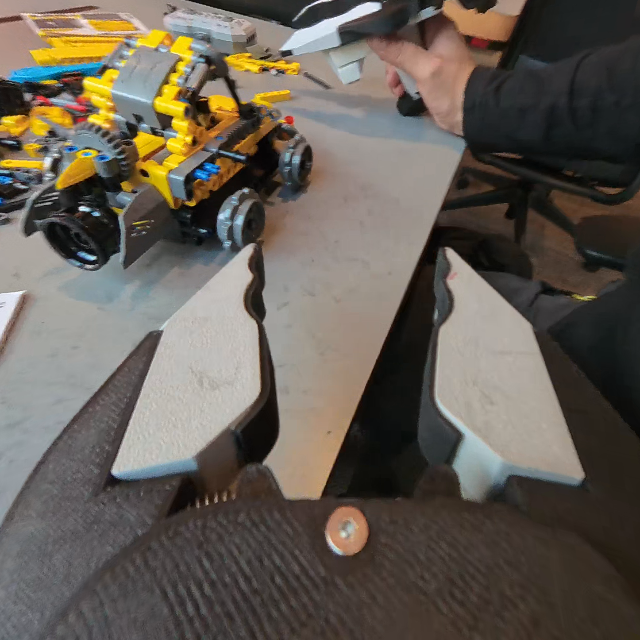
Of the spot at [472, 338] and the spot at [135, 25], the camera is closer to the spot at [472, 338].
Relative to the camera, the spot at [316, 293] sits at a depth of twenty-one centimetres.
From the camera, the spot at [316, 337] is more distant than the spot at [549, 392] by twelve centimetres.
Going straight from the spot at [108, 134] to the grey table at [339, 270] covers fourteen centimetres.
